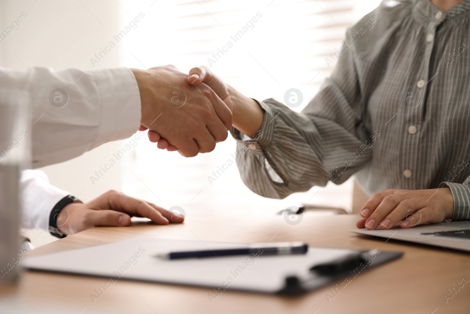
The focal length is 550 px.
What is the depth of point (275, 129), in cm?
86.9
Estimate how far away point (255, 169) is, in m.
0.903
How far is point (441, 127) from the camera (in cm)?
85.4
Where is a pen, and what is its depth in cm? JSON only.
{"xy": [243, 250], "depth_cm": 52.1}
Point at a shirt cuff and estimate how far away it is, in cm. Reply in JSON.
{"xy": [121, 96], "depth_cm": 67.4}
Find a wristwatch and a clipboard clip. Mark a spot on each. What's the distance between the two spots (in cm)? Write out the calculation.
Wristwatch: pixel (56, 215), depth ≈ 78.5 cm
Clipboard clip: pixel (340, 264), depth ≈ 47.9 cm
Difference in the image plane ≈ 34.7 cm
Depth difference = 78.5 - 47.9 = 30.6 cm
Total distance = sqrt(difference in the image plane^2 + depth difference^2) = sqrt(34.7^2 + 30.6^2) = 46.3 cm
